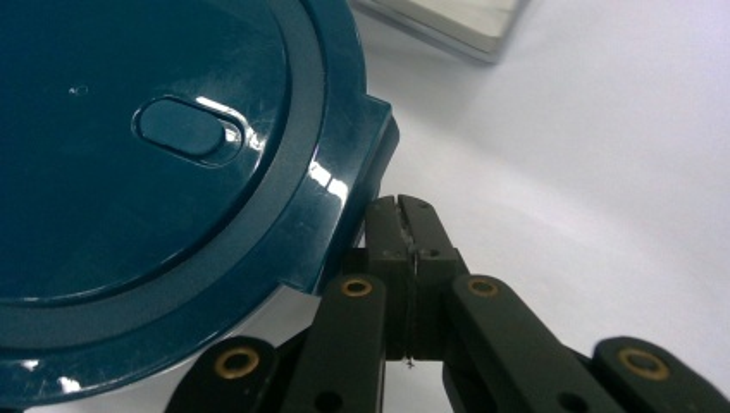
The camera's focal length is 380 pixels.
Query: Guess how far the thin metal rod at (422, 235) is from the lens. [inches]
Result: This photo doesn't show any thin metal rod.
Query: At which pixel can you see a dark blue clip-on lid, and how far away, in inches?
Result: (147, 162), 3.6 inches
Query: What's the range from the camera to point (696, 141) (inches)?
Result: about 6.3 inches
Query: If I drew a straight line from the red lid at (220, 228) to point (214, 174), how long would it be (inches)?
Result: There isn't a red lid in this view.
